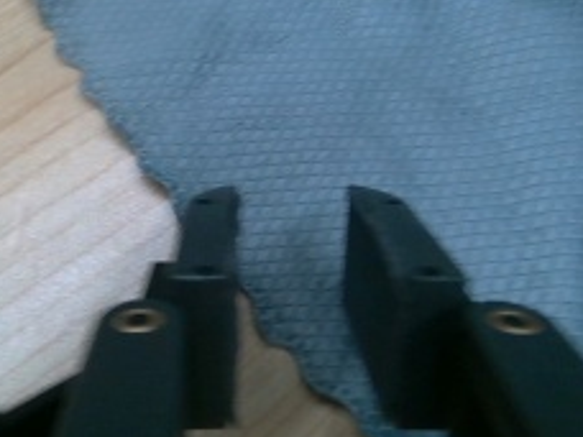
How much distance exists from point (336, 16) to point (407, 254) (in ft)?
0.230

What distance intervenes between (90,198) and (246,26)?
0.051 meters

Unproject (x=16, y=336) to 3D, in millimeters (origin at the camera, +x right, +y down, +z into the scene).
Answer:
(-54, 23, 104)

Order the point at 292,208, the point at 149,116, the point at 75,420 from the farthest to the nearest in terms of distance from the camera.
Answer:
the point at 149,116 → the point at 292,208 → the point at 75,420

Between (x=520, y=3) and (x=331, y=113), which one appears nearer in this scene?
(x=331, y=113)

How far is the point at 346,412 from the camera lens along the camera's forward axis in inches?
4.14

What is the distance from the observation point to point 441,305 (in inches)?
2.88

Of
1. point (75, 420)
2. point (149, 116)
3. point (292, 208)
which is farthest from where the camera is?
point (149, 116)

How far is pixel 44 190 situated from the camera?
0.116 meters

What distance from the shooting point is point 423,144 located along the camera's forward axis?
11.1 cm

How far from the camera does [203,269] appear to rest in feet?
0.241

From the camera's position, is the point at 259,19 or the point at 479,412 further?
the point at 259,19

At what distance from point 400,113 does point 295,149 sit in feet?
0.076

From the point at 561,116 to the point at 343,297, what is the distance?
0.067 metres

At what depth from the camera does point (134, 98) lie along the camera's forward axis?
0.410 ft

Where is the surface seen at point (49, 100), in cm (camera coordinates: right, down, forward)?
(-5.7, -2.8, 12.4)

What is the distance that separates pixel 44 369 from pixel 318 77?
80 mm

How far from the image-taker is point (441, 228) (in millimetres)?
105

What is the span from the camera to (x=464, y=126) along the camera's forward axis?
0.376 ft

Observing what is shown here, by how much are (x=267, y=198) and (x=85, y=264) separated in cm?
4.1

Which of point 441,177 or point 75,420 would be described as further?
point 441,177

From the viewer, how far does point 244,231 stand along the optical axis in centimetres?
10.0

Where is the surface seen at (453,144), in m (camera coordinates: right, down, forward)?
(0.032, -0.015, 0.112)
